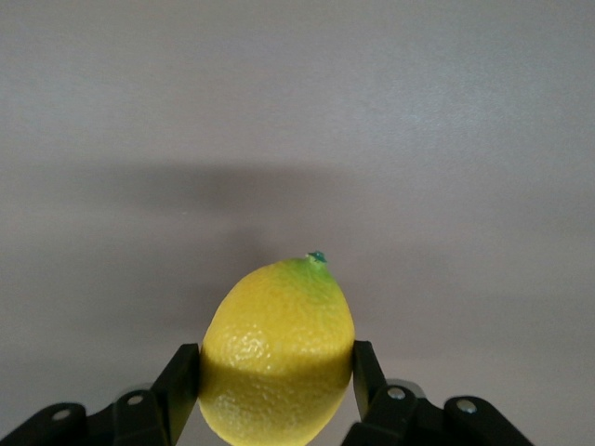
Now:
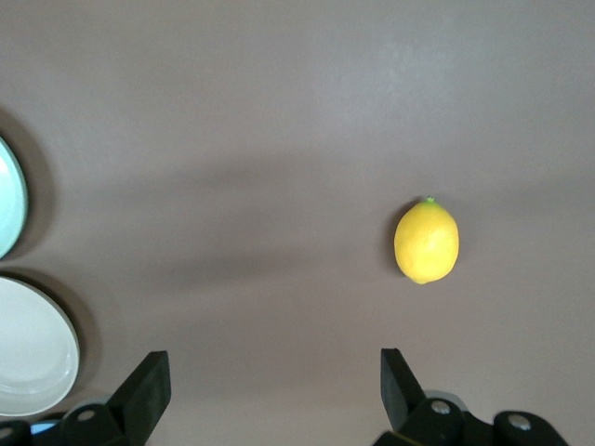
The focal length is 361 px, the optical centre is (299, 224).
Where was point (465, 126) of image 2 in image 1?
[454, 94]
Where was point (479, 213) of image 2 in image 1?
[448, 244]
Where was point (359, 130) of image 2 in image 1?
[281, 60]
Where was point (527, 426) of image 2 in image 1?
on the gripper
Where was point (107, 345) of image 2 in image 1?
out of view
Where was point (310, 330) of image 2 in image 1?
[152, 367]
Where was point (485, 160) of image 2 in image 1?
[476, 159]
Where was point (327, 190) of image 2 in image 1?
[213, 150]
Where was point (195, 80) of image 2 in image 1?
out of view
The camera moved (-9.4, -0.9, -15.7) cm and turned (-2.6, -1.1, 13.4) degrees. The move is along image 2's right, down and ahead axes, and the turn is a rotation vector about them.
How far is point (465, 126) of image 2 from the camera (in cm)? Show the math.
Match in image 1: (454, 94)
Lens distortion: small
Without the rotation = (454, 94) rotated by (2.6, 1.1, -13.4) degrees = (428, 40)
Parallax in y = 40 - 126 = -86 px
Pixels from centre = 40 - 224 = -184 px
Depth = (focal length * move down - pixels from centre * move ahead) / parallax = (361 * (-0.9) - (-184) * (-15.7)) / (-86) = (-324.9 - 2888.8) / (-86) = -3213.7 / (-86) = 37.4 cm
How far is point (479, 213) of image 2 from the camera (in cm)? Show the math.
Match in image 1: (448, 244)
Lens distortion: small
Without the rotation = (448, 244) rotated by (2.6, 1.1, -13.4) degrees = (455, 192)
Parallax in x = 455 - 479 = -24 px
Pixels from centre = 455 - 299 = 156 px
Depth = (focal length * move right - pixels from centre * move ahead) / parallax = (361 * (-9.4) - 156 * (-15.7)) / (-24) = (-3393.4 - (-2449.2)) / (-24) = -944.2 / (-24) = 39.3 cm
